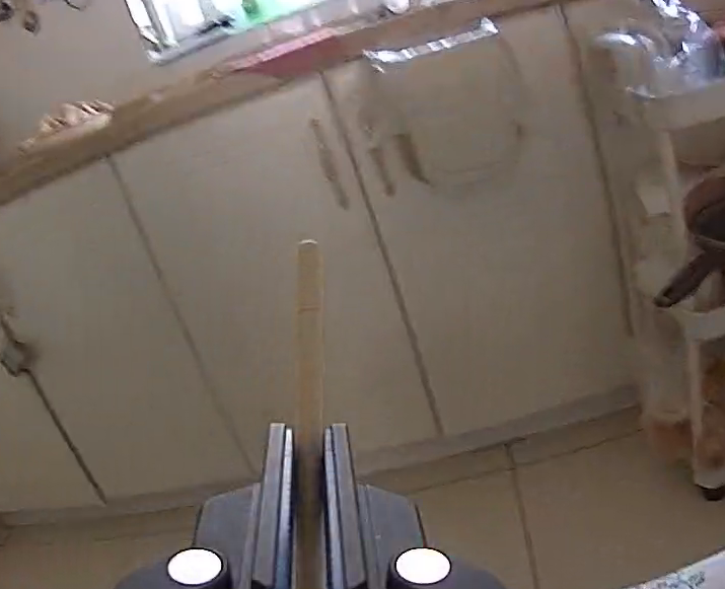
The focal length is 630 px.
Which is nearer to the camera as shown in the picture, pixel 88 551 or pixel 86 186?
pixel 86 186

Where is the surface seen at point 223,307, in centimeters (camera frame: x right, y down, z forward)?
(-22.9, 2.2, 101.6)

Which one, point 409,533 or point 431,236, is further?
point 431,236

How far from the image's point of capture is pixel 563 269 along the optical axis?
956 mm

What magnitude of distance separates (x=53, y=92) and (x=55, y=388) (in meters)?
0.775

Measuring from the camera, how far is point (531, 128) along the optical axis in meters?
0.873

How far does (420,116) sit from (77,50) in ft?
3.440

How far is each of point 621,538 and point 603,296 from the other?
1.269 ft

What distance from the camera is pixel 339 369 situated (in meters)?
1.055

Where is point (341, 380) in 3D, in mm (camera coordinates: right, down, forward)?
(-36, 148, 1063)

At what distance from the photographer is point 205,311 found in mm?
1022

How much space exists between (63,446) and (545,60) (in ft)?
3.769

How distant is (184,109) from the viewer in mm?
893

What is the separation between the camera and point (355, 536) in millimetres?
89

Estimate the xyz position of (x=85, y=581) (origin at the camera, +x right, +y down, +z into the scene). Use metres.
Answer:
(-0.555, 0.591, 1.088)

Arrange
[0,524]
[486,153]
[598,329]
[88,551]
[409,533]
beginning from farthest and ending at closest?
1. [0,524]
2. [88,551]
3. [598,329]
4. [486,153]
5. [409,533]

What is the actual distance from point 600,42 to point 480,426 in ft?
2.230

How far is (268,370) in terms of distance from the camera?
41.81 inches

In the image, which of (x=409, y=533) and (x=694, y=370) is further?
(x=694, y=370)

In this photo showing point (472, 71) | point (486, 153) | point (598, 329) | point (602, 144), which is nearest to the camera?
point (472, 71)

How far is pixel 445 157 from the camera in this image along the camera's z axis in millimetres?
788

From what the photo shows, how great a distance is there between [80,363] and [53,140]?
426mm

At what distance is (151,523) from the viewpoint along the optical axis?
3.988 ft
